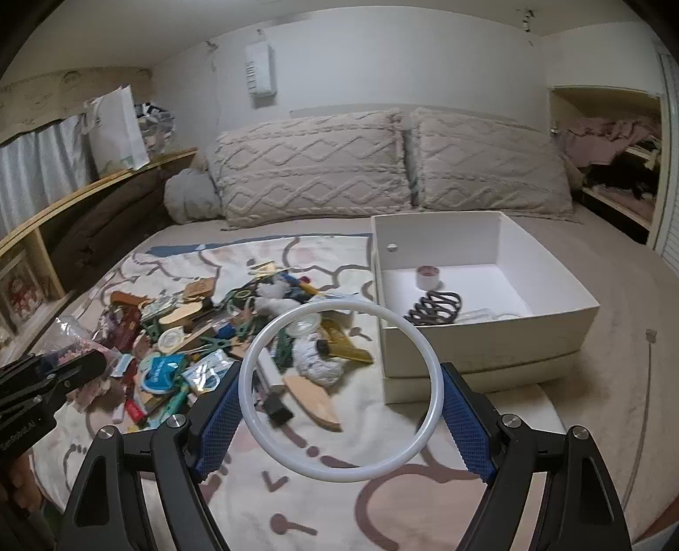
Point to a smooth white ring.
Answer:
(422,443)

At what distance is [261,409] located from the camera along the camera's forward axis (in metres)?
0.28

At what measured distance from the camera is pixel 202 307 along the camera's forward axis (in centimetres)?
45.2

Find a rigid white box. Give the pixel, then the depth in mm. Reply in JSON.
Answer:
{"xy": [491, 338], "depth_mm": 222}

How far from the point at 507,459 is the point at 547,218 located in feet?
3.47

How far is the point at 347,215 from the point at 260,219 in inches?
11.70

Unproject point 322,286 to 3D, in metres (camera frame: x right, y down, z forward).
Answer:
(-0.032, 0.021, 0.503)

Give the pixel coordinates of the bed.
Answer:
(605, 387)

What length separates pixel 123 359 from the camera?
0.33 m

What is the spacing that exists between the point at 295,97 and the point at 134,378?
1308 millimetres

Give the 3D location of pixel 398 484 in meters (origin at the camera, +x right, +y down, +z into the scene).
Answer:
(0.053, 0.189, 0.188)

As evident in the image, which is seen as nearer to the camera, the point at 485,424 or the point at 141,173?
the point at 485,424

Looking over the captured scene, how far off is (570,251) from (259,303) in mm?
790

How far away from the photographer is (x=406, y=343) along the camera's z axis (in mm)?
232

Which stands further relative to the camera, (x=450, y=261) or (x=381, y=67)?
(x=381, y=67)

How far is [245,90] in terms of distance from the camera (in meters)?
1.09

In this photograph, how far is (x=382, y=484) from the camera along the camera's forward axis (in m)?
0.19

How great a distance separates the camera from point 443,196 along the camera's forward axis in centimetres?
82.6

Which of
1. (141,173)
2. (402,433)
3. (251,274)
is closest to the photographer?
(402,433)

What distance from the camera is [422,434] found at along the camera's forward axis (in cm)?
8.1
